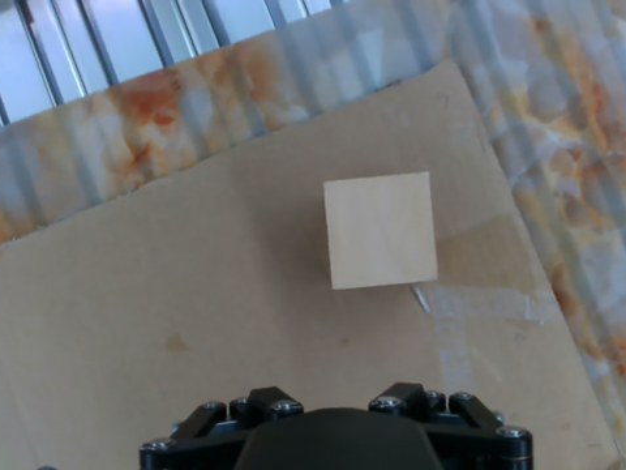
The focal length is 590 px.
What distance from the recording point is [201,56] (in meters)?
0.406

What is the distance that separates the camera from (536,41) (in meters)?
0.387

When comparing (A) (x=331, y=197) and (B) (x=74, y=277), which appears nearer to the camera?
(A) (x=331, y=197)

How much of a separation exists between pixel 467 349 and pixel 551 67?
19.4 cm

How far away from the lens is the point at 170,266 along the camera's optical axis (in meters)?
0.396

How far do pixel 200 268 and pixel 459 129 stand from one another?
0.636 ft

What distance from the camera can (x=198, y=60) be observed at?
40.6 cm

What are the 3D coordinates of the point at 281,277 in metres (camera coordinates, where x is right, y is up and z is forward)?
(-0.021, -0.028, 0.389)

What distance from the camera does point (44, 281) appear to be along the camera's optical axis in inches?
15.83

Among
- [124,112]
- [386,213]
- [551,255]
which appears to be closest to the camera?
[386,213]

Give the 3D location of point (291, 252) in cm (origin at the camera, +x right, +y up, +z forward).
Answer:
(-1.4, -1.2, 38.9)

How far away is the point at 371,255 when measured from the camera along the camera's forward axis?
0.324 m

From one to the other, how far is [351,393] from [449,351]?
0.069 meters

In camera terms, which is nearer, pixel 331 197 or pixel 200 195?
pixel 331 197

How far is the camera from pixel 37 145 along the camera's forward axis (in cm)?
41.2

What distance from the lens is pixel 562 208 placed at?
382 millimetres

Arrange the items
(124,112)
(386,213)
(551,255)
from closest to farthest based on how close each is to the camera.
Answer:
(386,213) < (551,255) < (124,112)

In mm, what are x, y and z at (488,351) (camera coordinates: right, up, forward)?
(114, -76, 377)

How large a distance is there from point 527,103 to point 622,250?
0.375ft

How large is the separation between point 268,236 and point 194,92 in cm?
11.1

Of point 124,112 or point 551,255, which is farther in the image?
point 124,112

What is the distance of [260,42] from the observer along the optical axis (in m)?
0.403

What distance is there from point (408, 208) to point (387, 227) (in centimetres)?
1.6
